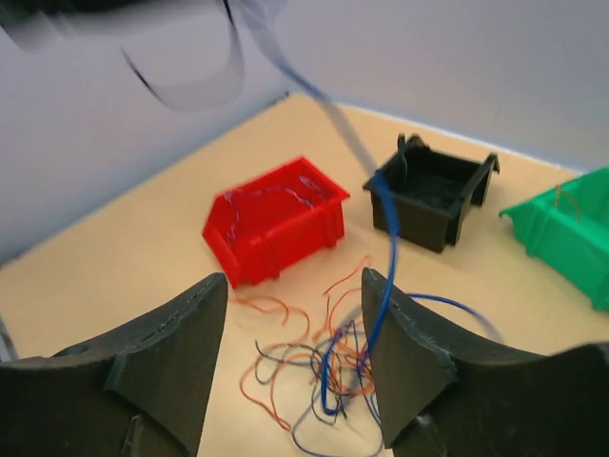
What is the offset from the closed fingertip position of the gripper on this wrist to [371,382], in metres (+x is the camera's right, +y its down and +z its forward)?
(0.071, 0.134, 0.232)

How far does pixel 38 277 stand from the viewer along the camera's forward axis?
57.1cm

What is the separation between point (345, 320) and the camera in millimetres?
439

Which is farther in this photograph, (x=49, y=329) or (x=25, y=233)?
(x=25, y=233)

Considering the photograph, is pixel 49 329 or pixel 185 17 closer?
pixel 49 329

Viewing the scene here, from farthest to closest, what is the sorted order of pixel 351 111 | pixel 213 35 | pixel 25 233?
pixel 351 111 > pixel 213 35 > pixel 25 233

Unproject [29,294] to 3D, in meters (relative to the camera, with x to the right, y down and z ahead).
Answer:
(-0.406, 0.093, 0.546)

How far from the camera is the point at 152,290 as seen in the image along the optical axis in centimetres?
51.6

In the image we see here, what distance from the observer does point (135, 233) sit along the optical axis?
0.613m

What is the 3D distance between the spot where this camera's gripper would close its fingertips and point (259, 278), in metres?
0.345

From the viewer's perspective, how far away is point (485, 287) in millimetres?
443

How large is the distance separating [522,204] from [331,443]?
1.118 feet

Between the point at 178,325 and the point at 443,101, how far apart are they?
0.684 m

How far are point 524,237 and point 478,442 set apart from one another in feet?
1.577

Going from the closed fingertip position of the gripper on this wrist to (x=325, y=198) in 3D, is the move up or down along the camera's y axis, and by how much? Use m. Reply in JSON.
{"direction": "up", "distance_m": 0.065}

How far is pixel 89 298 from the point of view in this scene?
0.523m

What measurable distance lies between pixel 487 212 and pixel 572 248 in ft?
0.451

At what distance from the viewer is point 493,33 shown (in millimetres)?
543

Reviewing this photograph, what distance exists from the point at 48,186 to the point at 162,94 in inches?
10.05

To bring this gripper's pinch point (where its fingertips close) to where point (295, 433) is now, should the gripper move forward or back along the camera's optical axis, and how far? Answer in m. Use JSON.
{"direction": "forward", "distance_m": 0.207}

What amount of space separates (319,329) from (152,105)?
1.737 ft

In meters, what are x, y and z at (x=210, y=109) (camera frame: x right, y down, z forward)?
(-0.201, -0.254, 0.786)

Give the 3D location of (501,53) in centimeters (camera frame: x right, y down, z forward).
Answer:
(28.9, -26.3, 55.1)

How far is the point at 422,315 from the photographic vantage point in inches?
3.78

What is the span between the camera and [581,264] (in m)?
0.402

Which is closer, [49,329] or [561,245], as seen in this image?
[561,245]

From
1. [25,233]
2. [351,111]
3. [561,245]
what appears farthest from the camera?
[351,111]
